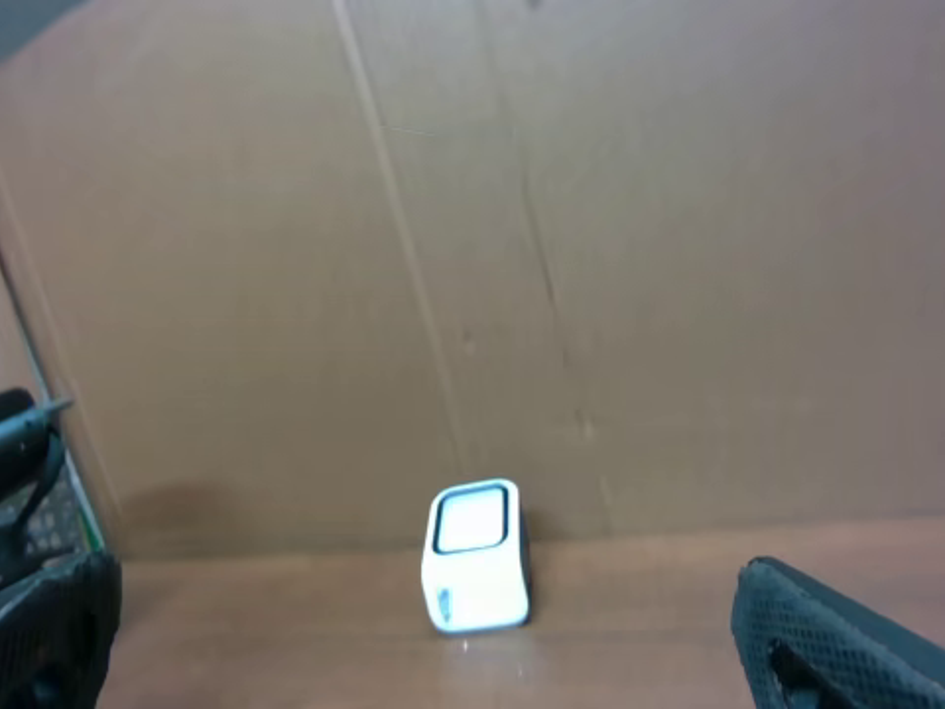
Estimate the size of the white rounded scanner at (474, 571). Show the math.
Physical span ≈ 14.0 cm
Edge pixels: (468, 483), (479, 628)
Span in the image = √((479 − 468)² + (628 − 483)²) = 145 px
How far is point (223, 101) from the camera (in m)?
0.742
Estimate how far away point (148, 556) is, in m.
1.011
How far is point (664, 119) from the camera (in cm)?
55.0
